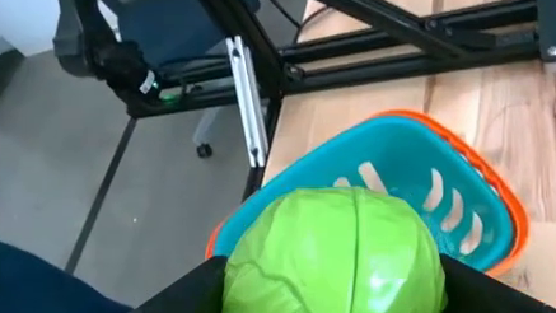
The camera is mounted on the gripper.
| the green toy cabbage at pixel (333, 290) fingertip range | 3 cm |
